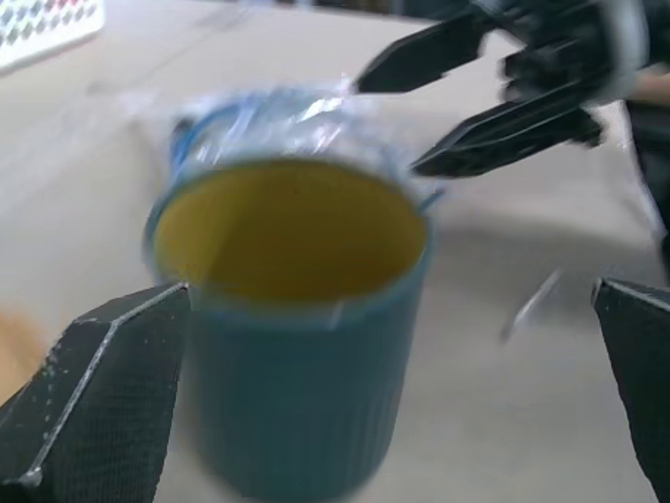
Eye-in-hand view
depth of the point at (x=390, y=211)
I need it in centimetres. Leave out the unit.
19
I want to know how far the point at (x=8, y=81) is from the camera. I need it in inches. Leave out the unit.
19
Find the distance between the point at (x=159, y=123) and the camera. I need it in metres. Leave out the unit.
0.42
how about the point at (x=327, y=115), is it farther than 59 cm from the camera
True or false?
False.
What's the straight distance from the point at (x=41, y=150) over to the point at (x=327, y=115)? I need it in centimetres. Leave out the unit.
20
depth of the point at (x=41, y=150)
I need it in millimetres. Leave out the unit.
393
